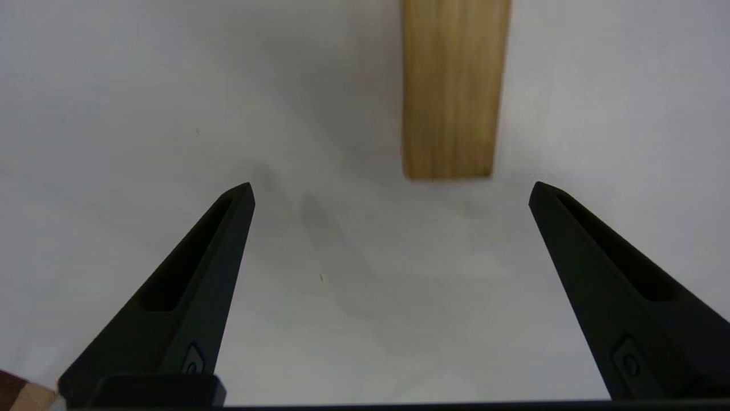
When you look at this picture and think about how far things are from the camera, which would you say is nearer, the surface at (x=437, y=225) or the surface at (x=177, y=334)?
surface at (x=177, y=334)
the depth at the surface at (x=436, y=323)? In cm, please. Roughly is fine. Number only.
19
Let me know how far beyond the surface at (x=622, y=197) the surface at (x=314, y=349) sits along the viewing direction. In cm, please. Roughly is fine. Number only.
4
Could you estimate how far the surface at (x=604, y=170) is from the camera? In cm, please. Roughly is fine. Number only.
15
